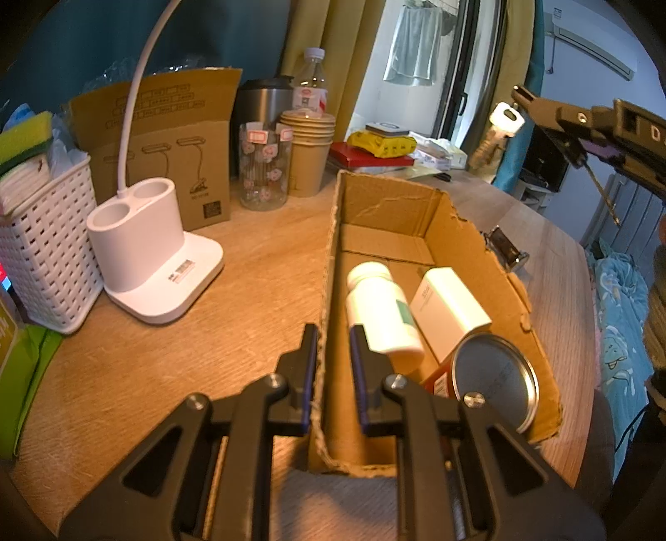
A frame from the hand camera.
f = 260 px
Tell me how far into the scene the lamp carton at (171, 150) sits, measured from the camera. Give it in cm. It's roughly 19cm from the lens.
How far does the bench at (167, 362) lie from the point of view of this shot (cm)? Roughly 14cm from the viewpoint.
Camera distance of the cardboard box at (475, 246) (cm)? Maybe 20cm.
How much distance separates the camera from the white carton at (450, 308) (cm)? About 15cm.
